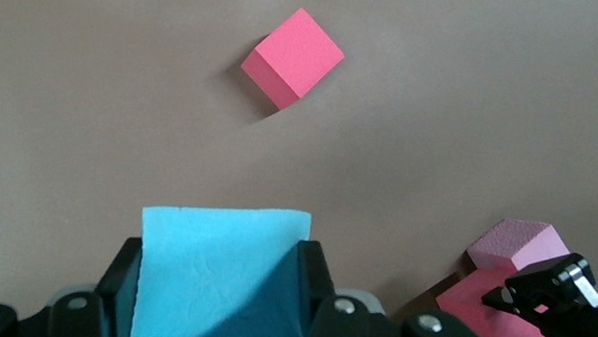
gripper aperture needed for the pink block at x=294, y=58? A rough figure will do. about 77mm
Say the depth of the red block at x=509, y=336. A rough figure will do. about 382mm
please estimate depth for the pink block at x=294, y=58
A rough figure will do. about 407mm
